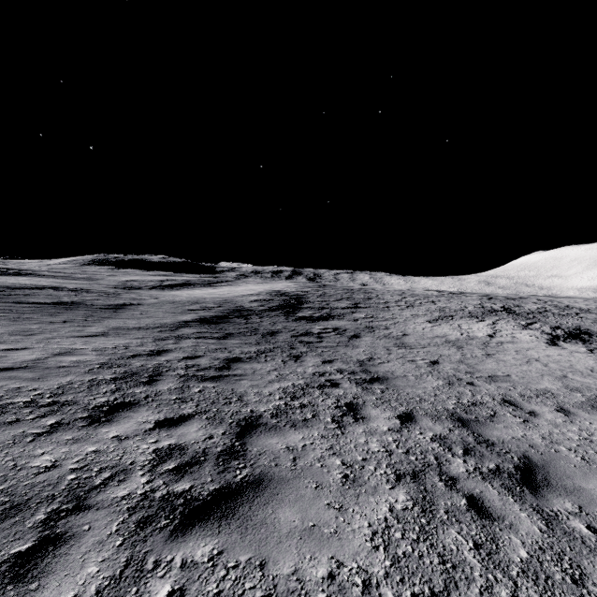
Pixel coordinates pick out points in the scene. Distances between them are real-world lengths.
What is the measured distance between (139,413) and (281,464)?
2491 millimetres

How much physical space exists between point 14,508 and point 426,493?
4.07 metres

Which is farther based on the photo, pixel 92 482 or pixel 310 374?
pixel 310 374

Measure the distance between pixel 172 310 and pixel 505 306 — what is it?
30420 millimetres

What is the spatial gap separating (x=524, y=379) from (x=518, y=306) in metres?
25.7

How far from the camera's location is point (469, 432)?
5.30 metres

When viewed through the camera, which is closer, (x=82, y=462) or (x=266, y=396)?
(x=82, y=462)

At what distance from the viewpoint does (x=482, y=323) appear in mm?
21203

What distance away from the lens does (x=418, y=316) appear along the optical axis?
22.4m

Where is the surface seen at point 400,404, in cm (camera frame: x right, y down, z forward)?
(217, 227, 635)

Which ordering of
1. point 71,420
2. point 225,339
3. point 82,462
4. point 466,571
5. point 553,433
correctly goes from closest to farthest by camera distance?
point 466,571, point 82,462, point 71,420, point 553,433, point 225,339

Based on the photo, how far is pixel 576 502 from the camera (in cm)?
360

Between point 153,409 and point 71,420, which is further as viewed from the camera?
point 153,409

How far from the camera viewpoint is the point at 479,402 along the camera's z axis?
22.9 feet

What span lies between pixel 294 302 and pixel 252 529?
69.9 feet

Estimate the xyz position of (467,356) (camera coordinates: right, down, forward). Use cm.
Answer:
(673, 235, 1193)

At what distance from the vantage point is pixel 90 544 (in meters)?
2.35

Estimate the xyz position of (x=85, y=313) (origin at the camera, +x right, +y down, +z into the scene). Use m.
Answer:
(-9.92, 0.70, 13.95)

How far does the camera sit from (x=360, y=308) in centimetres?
2389

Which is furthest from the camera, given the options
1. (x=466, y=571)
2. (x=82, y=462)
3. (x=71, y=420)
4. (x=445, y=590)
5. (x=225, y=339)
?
(x=225, y=339)

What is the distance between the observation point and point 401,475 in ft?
12.3

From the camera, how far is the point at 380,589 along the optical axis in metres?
2.26

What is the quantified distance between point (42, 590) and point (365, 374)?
7.52 m
